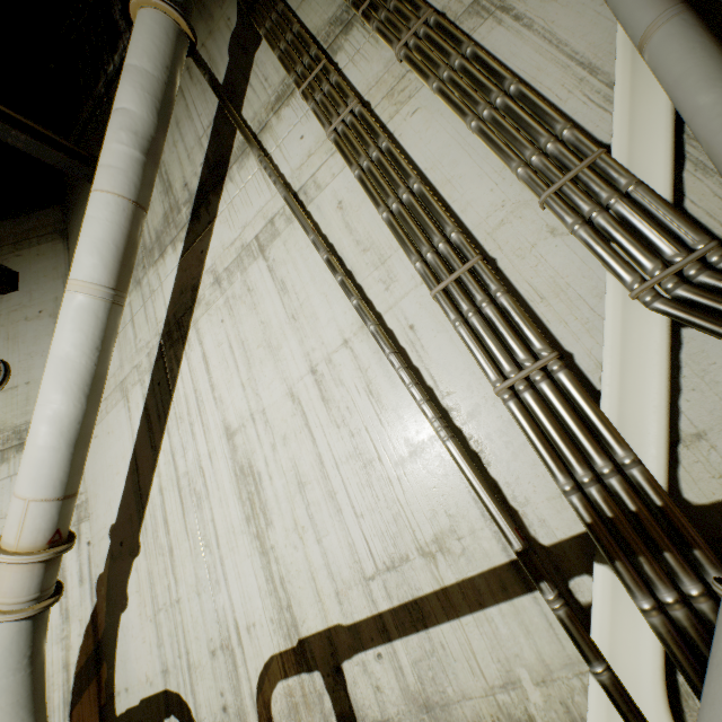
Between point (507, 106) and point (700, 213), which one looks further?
point (507, 106)

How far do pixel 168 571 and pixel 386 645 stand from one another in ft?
8.92

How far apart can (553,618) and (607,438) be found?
1080 millimetres

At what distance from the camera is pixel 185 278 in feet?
15.8

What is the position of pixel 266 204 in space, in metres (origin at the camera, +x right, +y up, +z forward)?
(-1.08, 1.79, 4.14)

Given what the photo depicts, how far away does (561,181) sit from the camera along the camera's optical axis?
2287 millimetres

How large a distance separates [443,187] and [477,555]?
107 inches

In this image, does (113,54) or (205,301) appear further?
(113,54)

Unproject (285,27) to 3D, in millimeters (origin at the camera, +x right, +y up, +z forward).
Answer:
(-895, 3979, 4309)

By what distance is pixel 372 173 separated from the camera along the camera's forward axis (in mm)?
3160

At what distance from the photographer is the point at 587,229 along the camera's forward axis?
2168mm

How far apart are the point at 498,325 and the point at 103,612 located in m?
5.75

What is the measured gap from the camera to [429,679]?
235 cm

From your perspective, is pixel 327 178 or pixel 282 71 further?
pixel 282 71

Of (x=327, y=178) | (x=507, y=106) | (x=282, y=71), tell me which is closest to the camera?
(x=507, y=106)

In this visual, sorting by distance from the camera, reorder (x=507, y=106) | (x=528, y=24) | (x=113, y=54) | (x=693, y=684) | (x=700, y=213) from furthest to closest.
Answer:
(x=113, y=54)
(x=528, y=24)
(x=507, y=106)
(x=700, y=213)
(x=693, y=684)

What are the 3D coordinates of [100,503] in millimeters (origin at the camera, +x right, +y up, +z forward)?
(-3607, -1980, 5008)

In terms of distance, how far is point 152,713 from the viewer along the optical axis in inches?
146

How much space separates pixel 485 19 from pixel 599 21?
928mm

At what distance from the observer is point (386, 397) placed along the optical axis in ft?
9.43

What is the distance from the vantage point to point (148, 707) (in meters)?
3.76

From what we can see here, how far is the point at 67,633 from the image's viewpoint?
449 cm

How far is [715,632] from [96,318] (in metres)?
4.82
